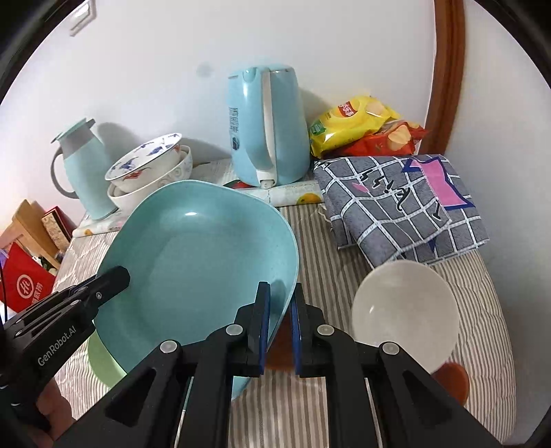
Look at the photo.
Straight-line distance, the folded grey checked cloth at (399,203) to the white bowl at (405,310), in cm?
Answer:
Looks like 15.1 cm.
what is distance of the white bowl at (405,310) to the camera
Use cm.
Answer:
Maybe 20.6 cm.
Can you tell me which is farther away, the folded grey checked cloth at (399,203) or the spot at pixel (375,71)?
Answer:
The spot at pixel (375,71) is the farther one.
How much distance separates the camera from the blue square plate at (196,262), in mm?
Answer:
The depth is 152 mm.
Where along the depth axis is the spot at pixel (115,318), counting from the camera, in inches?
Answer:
About 4.5 in.
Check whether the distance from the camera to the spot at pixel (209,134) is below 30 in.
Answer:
yes
